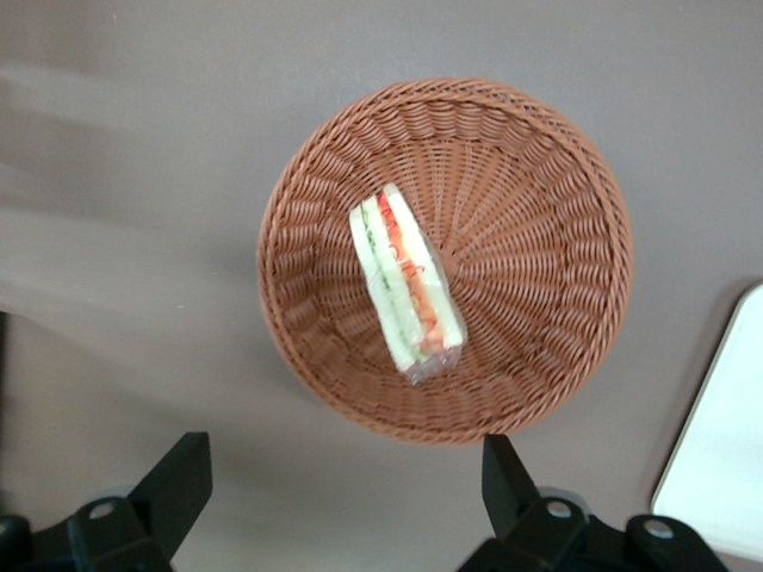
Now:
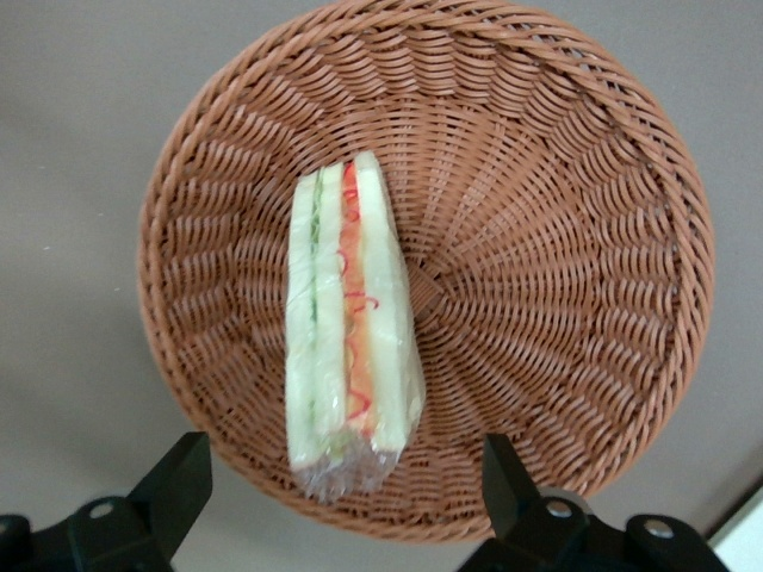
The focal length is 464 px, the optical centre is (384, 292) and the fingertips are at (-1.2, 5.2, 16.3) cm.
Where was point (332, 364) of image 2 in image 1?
[407, 307]
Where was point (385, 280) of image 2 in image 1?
[425, 254]
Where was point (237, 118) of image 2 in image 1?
[306, 184]
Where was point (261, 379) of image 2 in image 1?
[350, 357]
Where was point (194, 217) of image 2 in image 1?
[288, 253]
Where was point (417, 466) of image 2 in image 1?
[474, 391]
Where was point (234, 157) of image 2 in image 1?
[305, 209]
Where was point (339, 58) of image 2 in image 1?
[360, 133]
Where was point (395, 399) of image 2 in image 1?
[450, 316]
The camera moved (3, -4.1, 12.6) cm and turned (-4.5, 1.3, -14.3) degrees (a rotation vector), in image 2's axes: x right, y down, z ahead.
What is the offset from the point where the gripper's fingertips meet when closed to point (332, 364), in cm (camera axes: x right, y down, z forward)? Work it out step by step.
Match in image 1: (407, 307)
Lens distortion: small
With the camera's turn undone = (407, 307) rotated by (4.5, -1.3, 14.3) degrees = (397, 275)
Parallax in y = 275 − 364 = -89 px
Pixels from centre = 275 − 292 = -17 px
Depth = (focal length × move down − pixels from centre × move ahead) / parallax = (464 × (-4.1) − (-17) × 12.6) / (-89) = (-1902.4 − (-214.2)) / (-89) = -1688.2 / (-89) = 19.0 cm
Right of the camera = (x − centre x) × depth / focal length = (332 − 384) × 19.0 / 464 = -2.1 cm
Down from the camera = (y − centre y) × depth / focal length = (364 − 292) × 19.0 / 464 = 2.9 cm
Offset = (right, down, depth) − fingertips = (-2.1, 2.9, 19.0) − (-1.2, 5.2, 16.3) = (-0.9, -2.3, 2.7) cm
Between the fingers? no
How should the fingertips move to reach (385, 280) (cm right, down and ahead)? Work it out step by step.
Match in image 1: (425, 254)
Lens distortion: small
With the camera's turn undone = (425, 254) rotated by (4.5, -1.3, 14.3) degrees = (428, 228)
Parallax in y = 228 − 280 = -52 px
Pixels from centre = 228 − 292 = -64 px
Depth = (focal length × move down − pixels from centre × move ahead) / parallax = (464 × (-4.1) − (-64) × 12.6) / (-52) = (-1902.4 − (-806.4)) / (-52) = -1096 / (-52) = 21.1 cm
Right of the camera = (x − centre x) × depth / focal length = (385 − 384) × 21.1 / 464 = 0.0 cm
Down from the camera = (y − centre y) × depth / focal length = (280 − 292) × 21.1 / 464 = -0.5 cm
Offset = (right, down, depth) − fingertips = (0.0, -0.5, 21.1) − (-1.2, 5.2, 16.3) = (1.2, -5.7, 4.8) cm
Between the fingers? no
